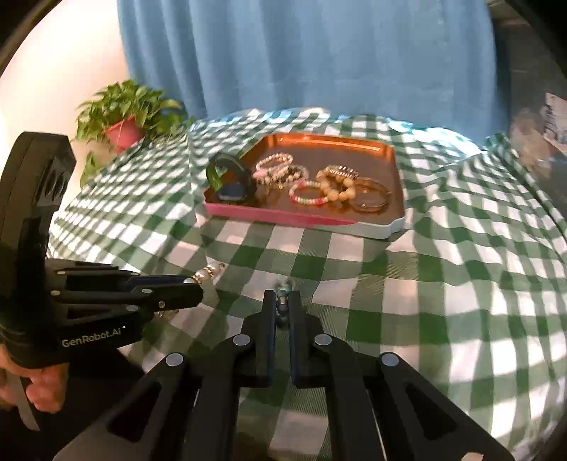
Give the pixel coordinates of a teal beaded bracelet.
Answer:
[284, 289]

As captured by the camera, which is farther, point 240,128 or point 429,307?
point 240,128

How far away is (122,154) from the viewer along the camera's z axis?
1.762ft

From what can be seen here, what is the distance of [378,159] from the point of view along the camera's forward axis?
13.12 inches

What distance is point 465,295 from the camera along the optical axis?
13.2 cm

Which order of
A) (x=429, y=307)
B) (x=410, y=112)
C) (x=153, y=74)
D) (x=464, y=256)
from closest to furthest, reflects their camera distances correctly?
(x=429, y=307)
(x=464, y=256)
(x=410, y=112)
(x=153, y=74)

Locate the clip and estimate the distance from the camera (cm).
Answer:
(209, 273), 17.2 cm

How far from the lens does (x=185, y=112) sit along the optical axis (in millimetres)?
613

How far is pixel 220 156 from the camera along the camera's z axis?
9.41 inches

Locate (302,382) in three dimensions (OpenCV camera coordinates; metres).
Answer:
(0.007, 0.051, 0.067)

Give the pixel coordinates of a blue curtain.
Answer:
(319, 53)

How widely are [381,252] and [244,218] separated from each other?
152 mm

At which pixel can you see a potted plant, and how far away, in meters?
(124,121), 0.487 meters

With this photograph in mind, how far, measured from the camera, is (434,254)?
17.0cm

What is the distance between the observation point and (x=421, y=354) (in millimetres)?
115

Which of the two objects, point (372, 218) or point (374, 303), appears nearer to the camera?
point (374, 303)

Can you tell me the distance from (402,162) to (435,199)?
120 millimetres

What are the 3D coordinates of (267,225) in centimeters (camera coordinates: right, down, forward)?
(-1.6, -1.7, 23.4)

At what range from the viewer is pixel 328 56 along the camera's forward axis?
383 millimetres

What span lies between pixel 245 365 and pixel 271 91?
0.648 m

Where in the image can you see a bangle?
[370, 200]

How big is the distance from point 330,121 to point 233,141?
0.257m
